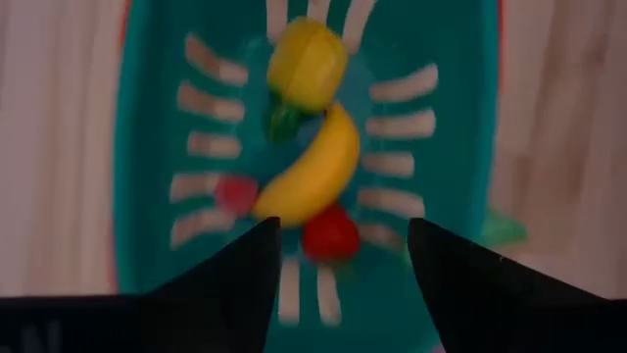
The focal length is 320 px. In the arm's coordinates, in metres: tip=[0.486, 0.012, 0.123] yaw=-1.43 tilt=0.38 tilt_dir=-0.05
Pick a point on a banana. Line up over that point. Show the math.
Banana: pixel (306, 187)
Spot straight below the gripper: (322, 214)
Gap right in the image ~ -0.010 m
Gap up in the image ~ 0.017 m
Image right, in the arm's axes = (cos(yaw), sin(yaw)) = (cos(-1.43), sin(-1.43)) = (0.140, -0.990)
Image up, in the arm's axes = (-sin(yaw), cos(yaw)) = (0.990, 0.140)
Move = gap right * image right + gap up * image up = -0.010 * (0.140, -0.990) + 0.017 * (0.990, 0.140) = (0.015, 0.012) m
Goal = tip + move = (0.486, 0.012) + (0.015, 0.012) = (0.501, 0.024) m
Distance to move = sqrt(0.015**2 + 0.012**2) = 0.019 m
Already lined up (within 0.02 m)? 0.019 < 0.02, so yes
